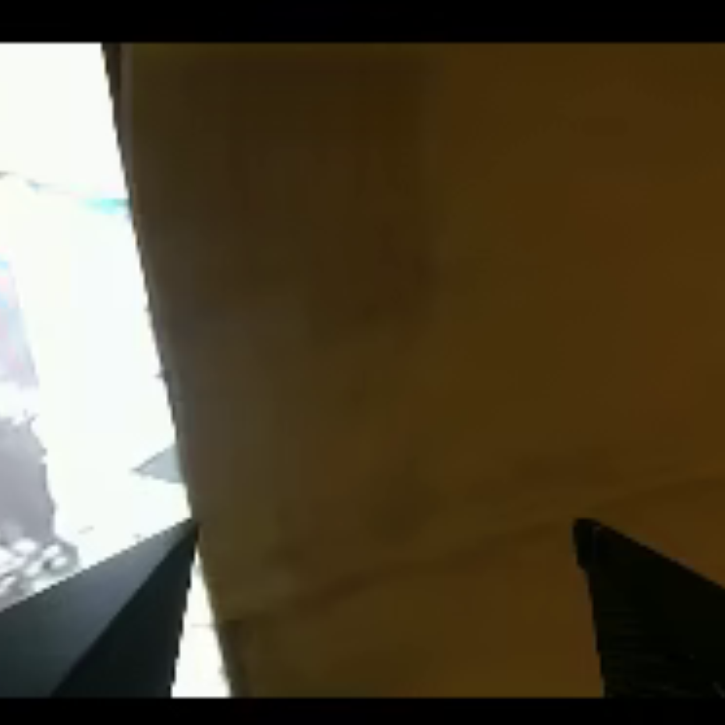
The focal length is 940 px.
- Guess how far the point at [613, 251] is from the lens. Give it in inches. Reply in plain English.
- Roughly 9.7 inches.
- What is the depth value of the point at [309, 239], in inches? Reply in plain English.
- That's 8.4 inches.
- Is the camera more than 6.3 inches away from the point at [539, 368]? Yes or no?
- yes
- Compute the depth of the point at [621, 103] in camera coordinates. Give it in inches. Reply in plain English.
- 9.3 inches.
